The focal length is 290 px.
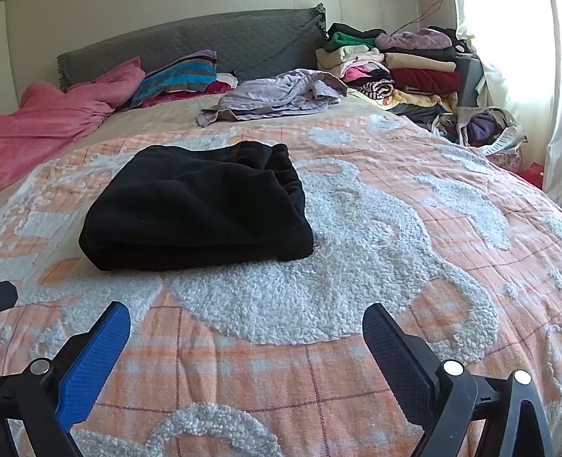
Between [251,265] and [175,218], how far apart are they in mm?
70

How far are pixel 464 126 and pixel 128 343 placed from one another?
161.0cm

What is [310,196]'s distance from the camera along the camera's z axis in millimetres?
341

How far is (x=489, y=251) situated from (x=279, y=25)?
2.116 m

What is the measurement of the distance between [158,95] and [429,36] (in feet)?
5.937

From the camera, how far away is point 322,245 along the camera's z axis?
0.796 feet

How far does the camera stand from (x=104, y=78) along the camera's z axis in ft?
5.115

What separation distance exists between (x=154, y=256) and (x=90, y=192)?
0.969ft

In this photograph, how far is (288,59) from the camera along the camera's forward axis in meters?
1.830

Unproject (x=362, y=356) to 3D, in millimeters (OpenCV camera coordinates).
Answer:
(51, 77, 159)

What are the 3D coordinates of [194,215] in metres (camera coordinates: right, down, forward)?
(-0.063, -0.010, 0.206)

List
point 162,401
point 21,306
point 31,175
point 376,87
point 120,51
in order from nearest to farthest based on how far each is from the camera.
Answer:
1. point 162,401
2. point 21,306
3. point 31,175
4. point 376,87
5. point 120,51

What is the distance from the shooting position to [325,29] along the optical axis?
1.759 metres

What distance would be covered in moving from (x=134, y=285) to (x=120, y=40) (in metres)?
2.345

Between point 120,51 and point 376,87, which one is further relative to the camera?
point 120,51

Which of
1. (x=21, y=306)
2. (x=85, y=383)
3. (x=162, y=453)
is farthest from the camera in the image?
(x=21, y=306)

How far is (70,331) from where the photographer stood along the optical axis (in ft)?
0.533

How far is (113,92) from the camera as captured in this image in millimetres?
1364

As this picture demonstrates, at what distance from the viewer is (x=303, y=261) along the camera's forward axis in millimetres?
229

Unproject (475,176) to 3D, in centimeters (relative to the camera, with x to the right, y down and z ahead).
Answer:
(29.7, -7.5, 36.1)

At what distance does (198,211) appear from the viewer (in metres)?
0.207

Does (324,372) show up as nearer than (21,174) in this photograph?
Yes
